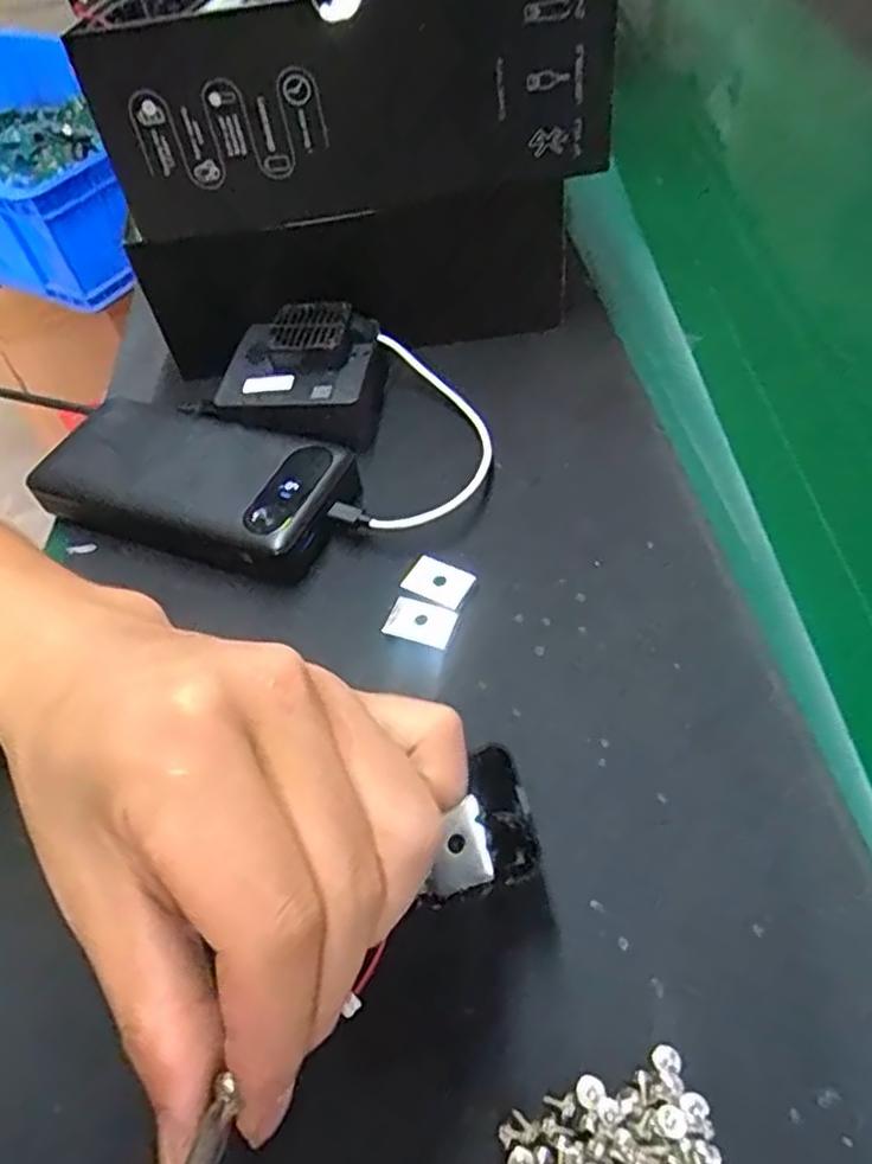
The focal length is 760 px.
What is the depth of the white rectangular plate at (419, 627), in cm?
31.8
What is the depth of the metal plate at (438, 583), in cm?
33.0
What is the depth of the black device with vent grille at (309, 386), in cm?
39.5
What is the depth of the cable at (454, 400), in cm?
37.6
